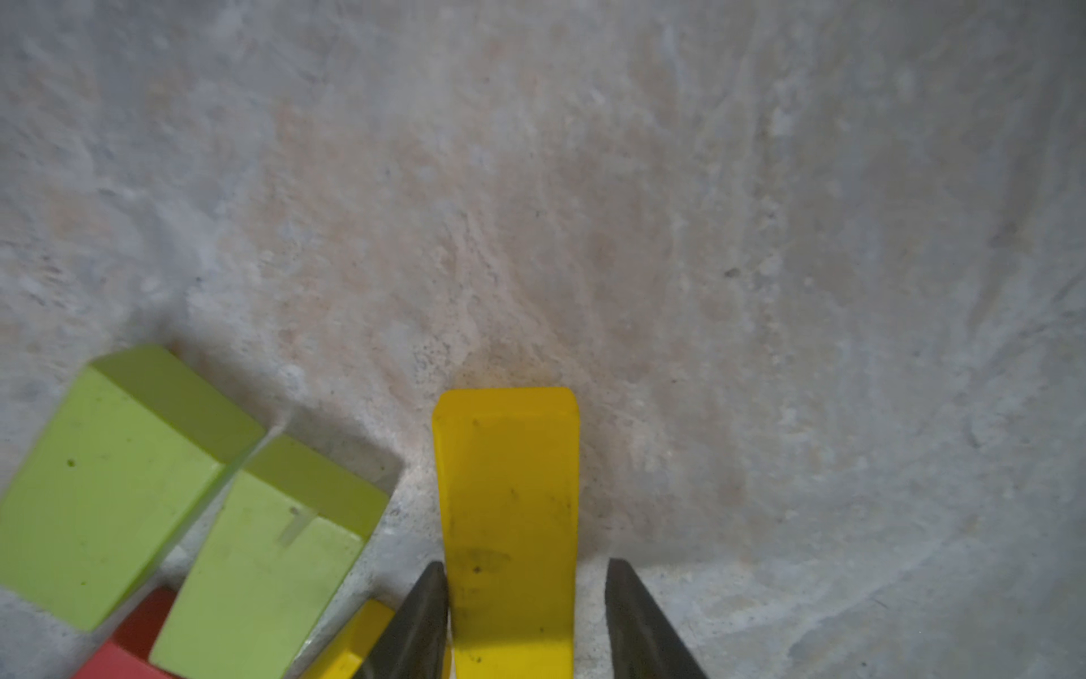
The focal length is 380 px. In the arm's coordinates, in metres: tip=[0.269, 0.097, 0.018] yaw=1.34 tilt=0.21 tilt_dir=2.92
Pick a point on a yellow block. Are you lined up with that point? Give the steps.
Yellow block: pixel (508, 499)
Going straight down, the gripper lands at: (532, 571)
Offset right in the picture ≈ -0.005 m
Offset up in the picture ≈ 0.027 m
Picture right, in the arm's axes = (cos(yaw), sin(yaw)) = (cos(1.34), sin(1.34)) = (0.229, 0.973)
Picture up, in the arm's axes = (-sin(yaw), cos(yaw)) = (-0.973, 0.229)
Move = offset right · picture right + offset up · picture up = -0.005 · (0.229, 0.973) + 0.027 · (-0.973, 0.229) = (-0.027, 0.001) m
Target = tip + move = (0.269, 0.097) + (-0.027, 0.001) = (0.242, 0.098) m
Length of the move = √((-0.027)² + 0.001²) = 0.027 m
Lined up (within 0.02 m)? 0.027 ≥ 0.02, so no
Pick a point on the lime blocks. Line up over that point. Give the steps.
Lime blocks: pixel (117, 487)
Going straight down, the gripper lands at: (532, 571)
Offset right in the picture ≈ -0.086 m
Offset up in the picture ≈ 0.028 m
Picture right, in the arm's axes = (cos(yaw), sin(yaw)) = (cos(1.34), sin(1.34)) = (0.229, 0.973)
Picture up, in the arm's axes = (-sin(yaw), cos(yaw)) = (-0.973, 0.229)
Move = offset right · picture right + offset up · picture up = -0.086 · (0.229, 0.973) + 0.028 · (-0.973, 0.229) = (-0.047, -0.077) m
Target = tip + move = (0.269, 0.097) + (-0.047, -0.077) = (0.222, 0.020) m
Length of the move = √((-0.047)² + (-0.077)²) = 0.090 m
Lined up before moving (within 0.02 m)? 0.090 ≥ 0.02, so no
